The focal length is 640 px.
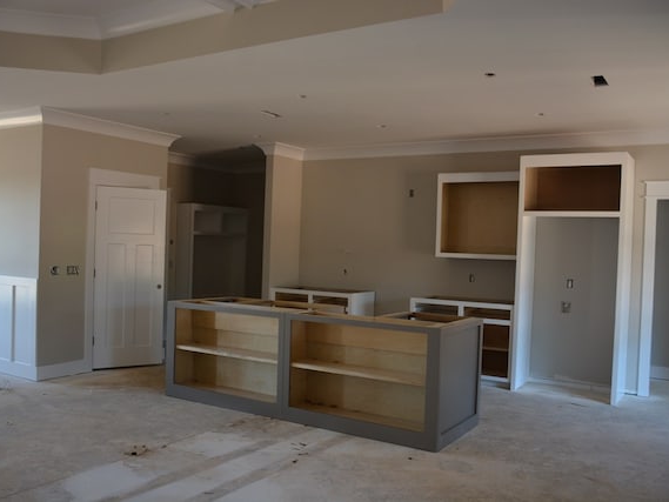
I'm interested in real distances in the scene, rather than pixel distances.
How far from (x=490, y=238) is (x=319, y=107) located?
2.60 meters

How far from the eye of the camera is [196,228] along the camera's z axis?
9.09 m

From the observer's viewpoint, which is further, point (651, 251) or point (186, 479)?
point (651, 251)

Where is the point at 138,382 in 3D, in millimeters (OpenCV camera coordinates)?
(-1869, 1253, 6044)

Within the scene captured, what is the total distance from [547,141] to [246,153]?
3797 millimetres

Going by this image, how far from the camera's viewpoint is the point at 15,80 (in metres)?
4.85

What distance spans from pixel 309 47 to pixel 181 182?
5538 millimetres

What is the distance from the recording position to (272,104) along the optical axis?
5369 mm

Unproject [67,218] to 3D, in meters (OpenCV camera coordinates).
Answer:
(-2.60, -0.32, 6.18)

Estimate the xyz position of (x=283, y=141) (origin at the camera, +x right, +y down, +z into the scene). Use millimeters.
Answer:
(-587, -1270, 7396)

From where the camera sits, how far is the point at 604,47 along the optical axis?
12.0 feet

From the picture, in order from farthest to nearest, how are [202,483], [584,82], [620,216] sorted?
[620,216]
[584,82]
[202,483]

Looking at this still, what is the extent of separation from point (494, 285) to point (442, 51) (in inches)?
144

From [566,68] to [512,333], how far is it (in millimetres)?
2975

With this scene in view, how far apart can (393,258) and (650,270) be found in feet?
8.87

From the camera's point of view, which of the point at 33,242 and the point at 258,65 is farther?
the point at 33,242

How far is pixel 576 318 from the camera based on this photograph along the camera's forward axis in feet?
21.5

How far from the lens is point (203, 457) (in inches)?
159

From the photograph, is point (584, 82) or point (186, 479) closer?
point (186, 479)

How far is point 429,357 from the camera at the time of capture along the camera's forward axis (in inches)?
169

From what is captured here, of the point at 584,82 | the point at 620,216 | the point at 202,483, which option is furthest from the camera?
the point at 620,216

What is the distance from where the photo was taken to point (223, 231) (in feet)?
31.2

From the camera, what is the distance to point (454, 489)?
3653 millimetres
